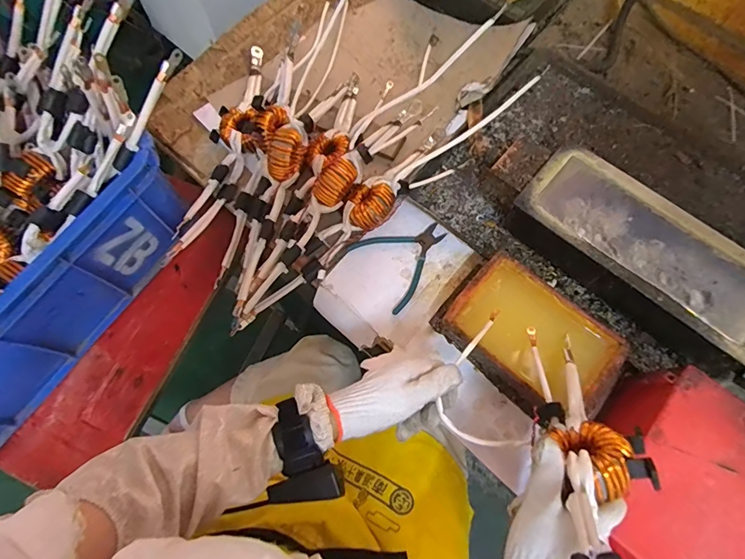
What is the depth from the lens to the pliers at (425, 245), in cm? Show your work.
Edge pixels: (436, 222), (394, 315)
Actual size across the line of sight ≈ 15.3 cm
Apparent size = √((436 - 394)² + (315 - 222)²) = 102 px
Focal length ≈ 420 px
Depth = focal length × actual size / apparent size = 420 × 15.3 / 102 = 63.0 cm
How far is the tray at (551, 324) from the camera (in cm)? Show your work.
Edge pixels: (458, 287), (608, 396)
Actual size across the line of sight ≈ 24.2 cm
Apparent size = √((608 - 458)² + (396 - 287)²) = 185 px
Depth = focal length × actual size / apparent size = 420 × 24.2 / 185 = 54.9 cm
